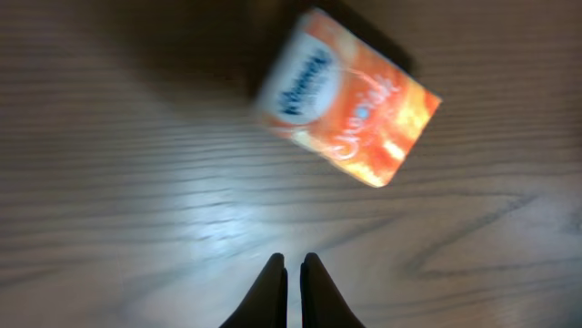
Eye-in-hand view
How wide is the orange tissue pack from the gripper's point of view? Use a full sentence.
The true width of the orange tissue pack is 0.049 m.
Measure the orange tissue pack for me, longest side. Use a full sentence.
The estimated length of the orange tissue pack is 0.074 m.
